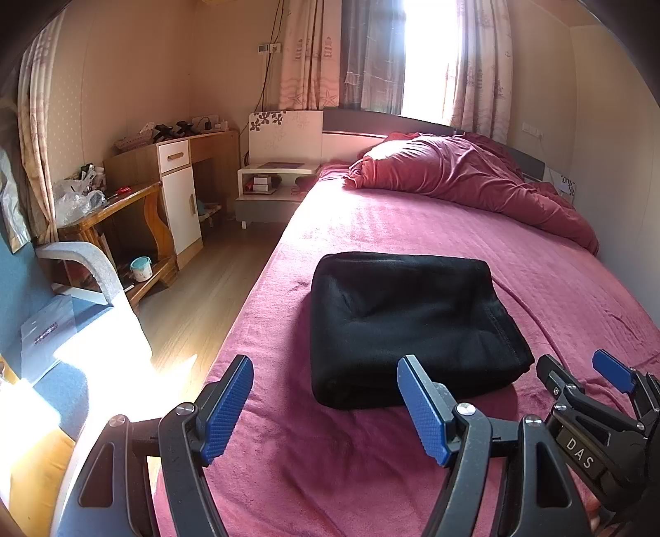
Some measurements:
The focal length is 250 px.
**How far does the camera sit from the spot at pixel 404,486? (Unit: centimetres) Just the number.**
18.3

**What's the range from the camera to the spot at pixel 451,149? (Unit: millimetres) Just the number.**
1002

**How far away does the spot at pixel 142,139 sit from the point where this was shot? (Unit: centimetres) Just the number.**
101.3

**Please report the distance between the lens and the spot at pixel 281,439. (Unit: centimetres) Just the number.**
22.8

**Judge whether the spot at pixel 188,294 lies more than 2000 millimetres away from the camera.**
nope

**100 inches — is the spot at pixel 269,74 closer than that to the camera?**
yep

